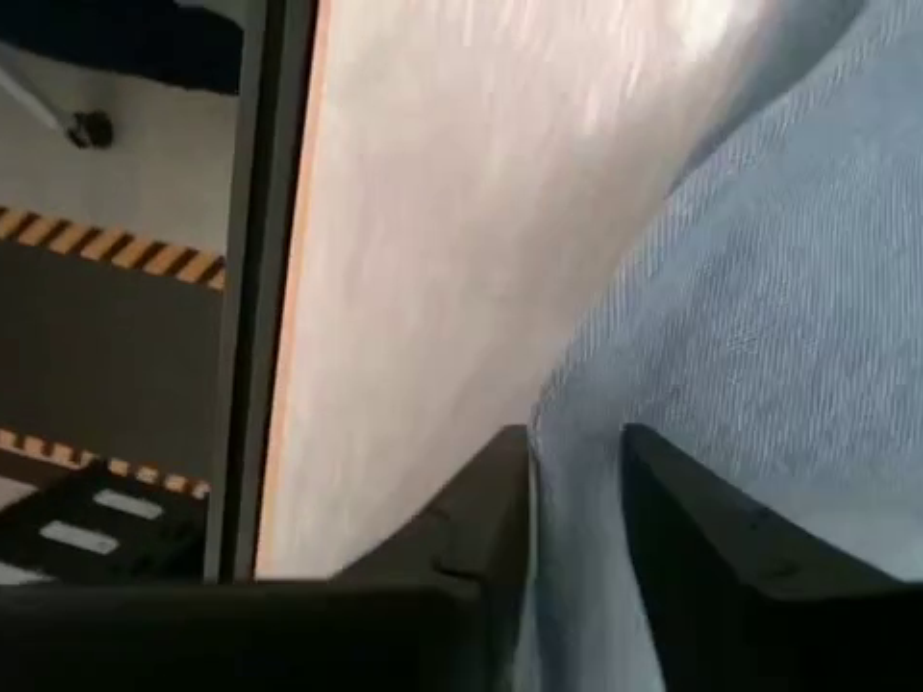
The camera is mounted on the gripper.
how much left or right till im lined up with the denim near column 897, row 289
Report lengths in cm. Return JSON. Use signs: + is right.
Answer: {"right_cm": 6.9}
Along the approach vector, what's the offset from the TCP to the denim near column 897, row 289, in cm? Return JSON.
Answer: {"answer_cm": 2.9}
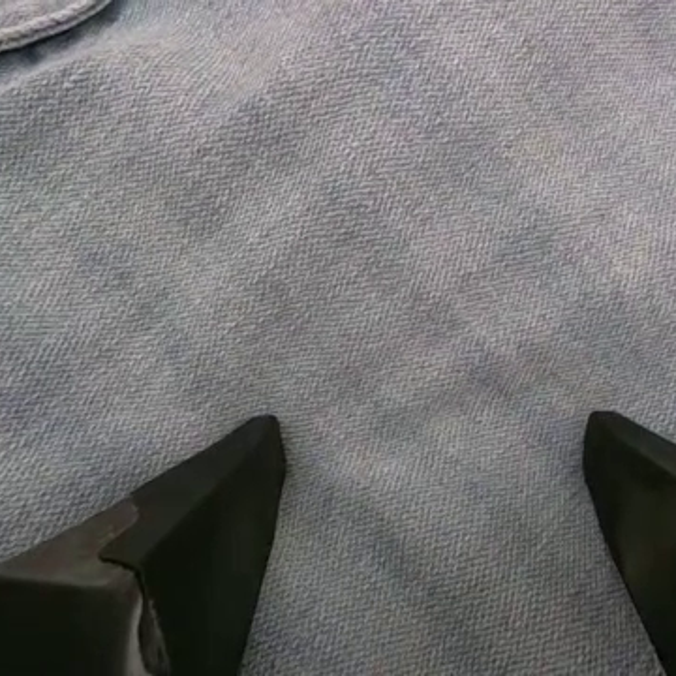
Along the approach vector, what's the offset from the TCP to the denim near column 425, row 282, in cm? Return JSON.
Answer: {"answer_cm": 1.6}
